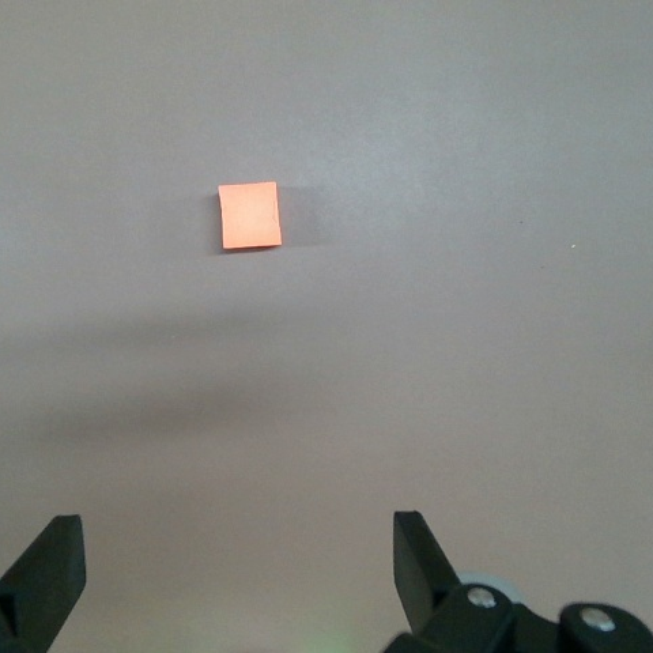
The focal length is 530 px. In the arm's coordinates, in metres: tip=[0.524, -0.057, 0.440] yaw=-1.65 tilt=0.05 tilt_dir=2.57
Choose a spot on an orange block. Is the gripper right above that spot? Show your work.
Orange block: at (250, 211)
Spot straight below the gripper: (270, 318)
Gap right in the picture ≈ -0.017 m
Gap up in the picture ≈ 0.118 m
Picture right, in the arm's axes = (cos(yaw), sin(yaw)) = (cos(-1.65), sin(-1.65)) = (-0.079, -0.997)
Picture up, in the arm's axes = (-sin(yaw), cos(yaw)) = (0.997, -0.079)
Move = gap right × picture right + gap up × picture up = -0.017 × (-0.079, -0.997) + 0.118 × (0.997, -0.079) = (0.119, 0.008) m
New position = tip + move = (0.524, -0.057) + (0.119, 0.008) = (0.643, -0.049) m
Length of the move = √(0.119² + 0.008²) = 0.119 m
Lined up (within 0.02 m)? 0.119 ≥ 0.02, so no
